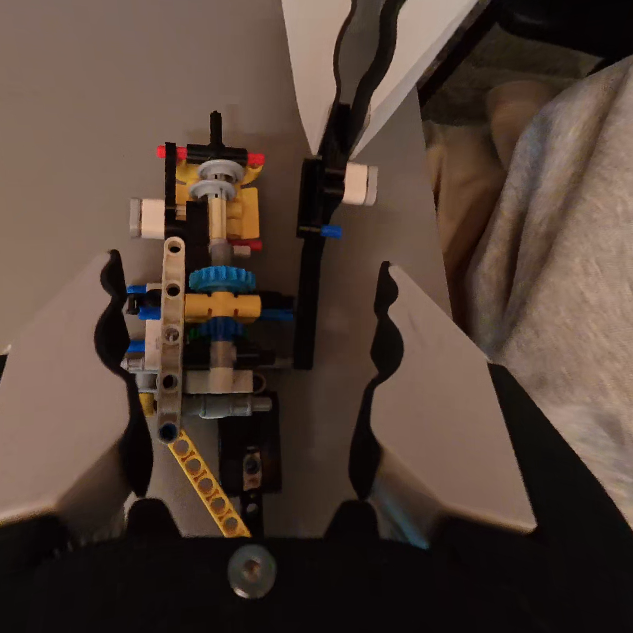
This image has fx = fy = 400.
From this vantage point, how far off is the grey table at pixel (90, 77)?
I'd estimate 17.4 cm.
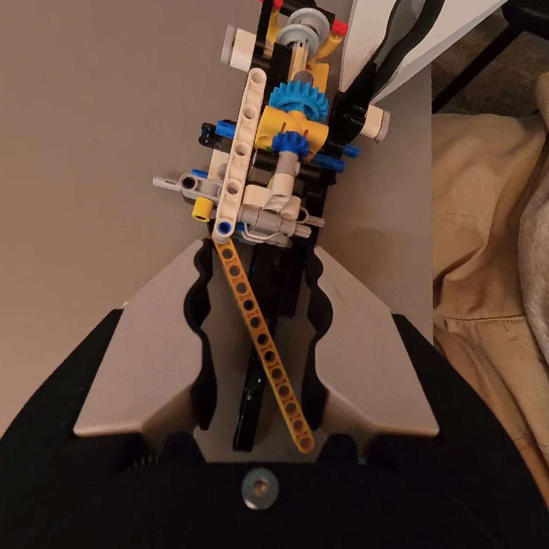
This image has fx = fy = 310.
From this vantage point, how far off is the yellow beam at pixel (263, 340)?
I'd estimate 13.9 cm.
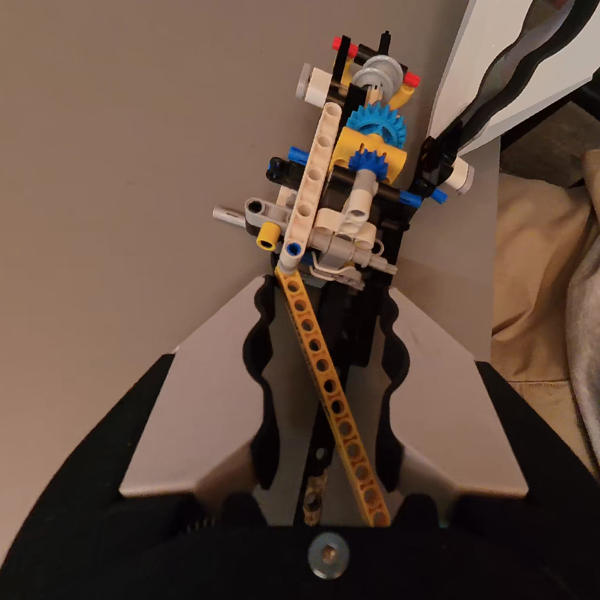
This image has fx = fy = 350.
From this vantage point, how far off is the long yellow beam at pixel (324, 371)?
I'd estimate 13.4 cm.
